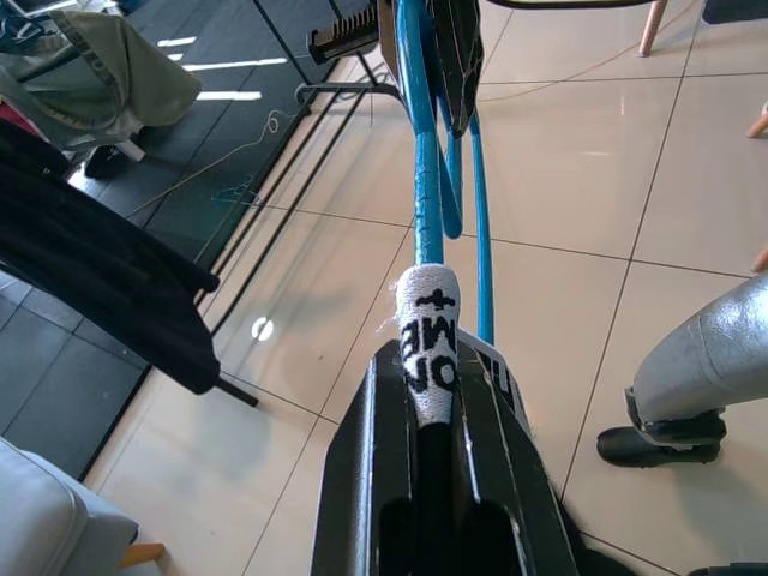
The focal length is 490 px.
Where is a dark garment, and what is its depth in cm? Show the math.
Location: (65, 243)
Edges: (80, 311), (135, 227)
Span in pixels = sqrt((135 - 80)**2 + (311 - 227)**2) = 100 px
Physical span ~ 18.9 cm
Depth = focal length * physical span / span in pixels = 490 * 18.9 / 100 = 92.6 cm
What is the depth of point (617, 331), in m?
0.94
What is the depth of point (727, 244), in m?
0.94
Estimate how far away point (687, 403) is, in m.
0.50
